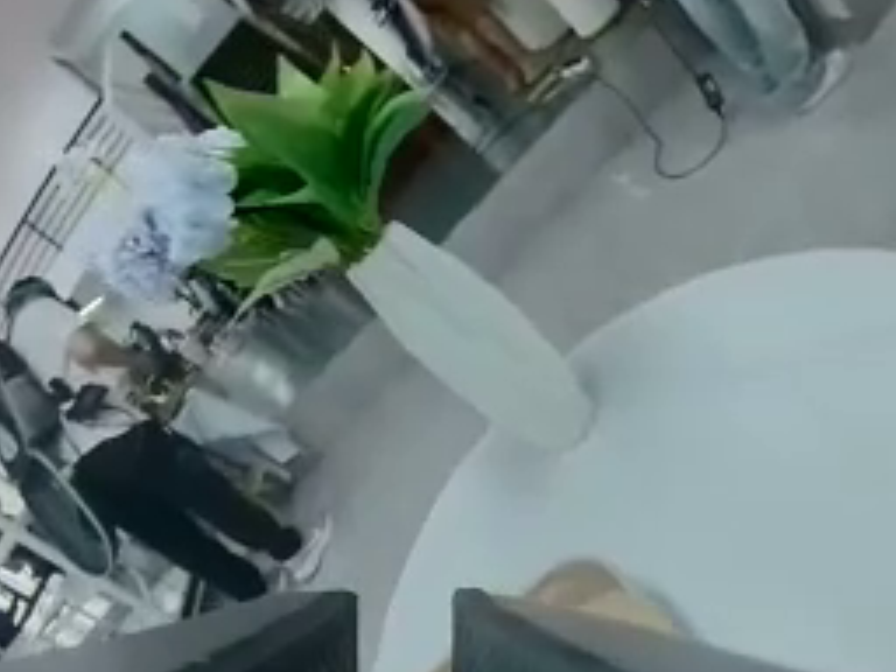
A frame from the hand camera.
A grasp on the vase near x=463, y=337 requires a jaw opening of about 3 inches.
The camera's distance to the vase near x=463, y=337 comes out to 13 inches.
